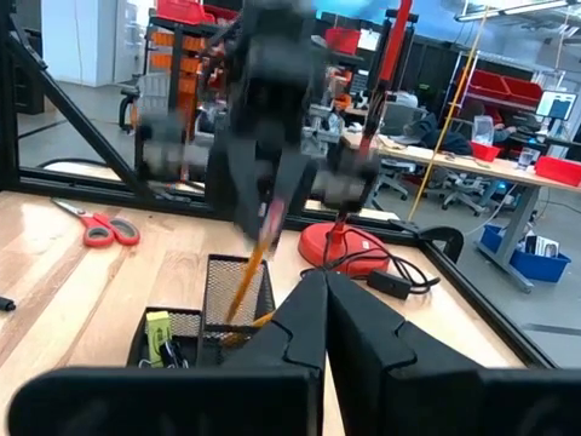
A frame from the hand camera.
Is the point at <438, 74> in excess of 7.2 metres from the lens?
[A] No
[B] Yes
[A]
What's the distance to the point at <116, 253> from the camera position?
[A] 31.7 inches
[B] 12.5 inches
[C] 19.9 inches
[C]
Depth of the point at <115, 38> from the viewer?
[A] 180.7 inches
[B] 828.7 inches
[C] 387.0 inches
[A]
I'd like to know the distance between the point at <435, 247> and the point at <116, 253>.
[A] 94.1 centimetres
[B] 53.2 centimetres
[B]
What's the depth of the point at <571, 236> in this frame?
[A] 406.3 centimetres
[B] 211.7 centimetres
[A]
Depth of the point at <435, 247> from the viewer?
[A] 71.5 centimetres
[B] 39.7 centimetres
[A]
